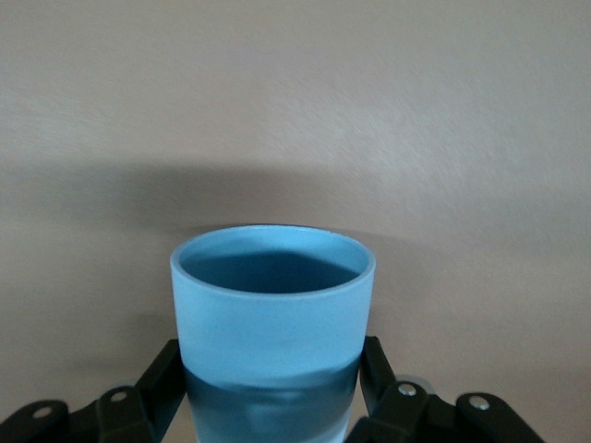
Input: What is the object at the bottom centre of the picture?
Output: It is a plain blue cup.
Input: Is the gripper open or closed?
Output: Partly open, with its fingers apart
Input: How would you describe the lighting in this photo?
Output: The lighting is rather dim and uneven, with soft shadows across the background.
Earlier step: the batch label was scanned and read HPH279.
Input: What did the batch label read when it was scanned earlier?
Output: HPH279
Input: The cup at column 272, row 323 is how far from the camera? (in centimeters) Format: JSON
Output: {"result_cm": 11.0}
